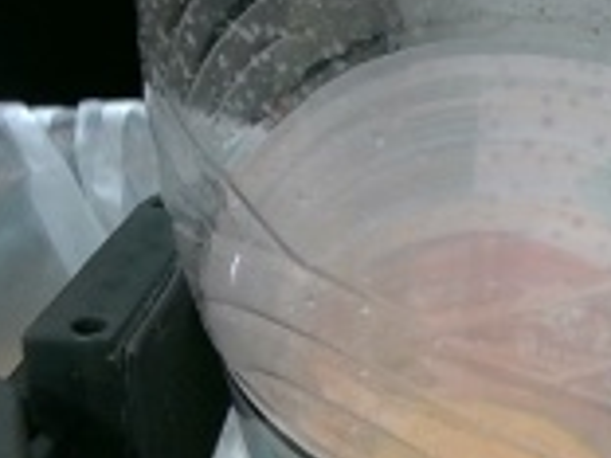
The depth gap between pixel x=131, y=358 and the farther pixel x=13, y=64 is 130.9cm.
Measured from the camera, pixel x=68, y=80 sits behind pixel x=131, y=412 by 138.7cm.
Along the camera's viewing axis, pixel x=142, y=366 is 7.7cm out.
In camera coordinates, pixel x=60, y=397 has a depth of 7.8cm.
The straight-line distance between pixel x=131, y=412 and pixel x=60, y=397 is 0.6cm.
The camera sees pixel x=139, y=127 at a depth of 34.9cm.
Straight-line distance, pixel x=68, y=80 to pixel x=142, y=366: 145.8cm.
